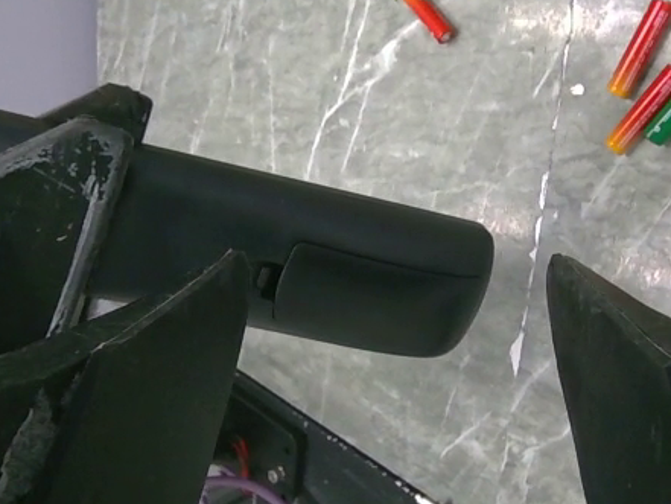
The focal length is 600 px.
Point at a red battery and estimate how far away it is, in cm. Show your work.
Pixel: (651, 29)
Edges: (617, 95), (666, 0)
Size in pixels = sqrt((666 - 617)^2 + (95 - 0)^2) = 107 px
Real size: about 4.3 cm
Depth = focal length * real size / size in pixels = 600 * 4.3 / 107 = 24.1 cm
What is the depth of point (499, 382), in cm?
32.7
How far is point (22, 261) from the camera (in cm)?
14.3
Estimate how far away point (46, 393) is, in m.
0.069
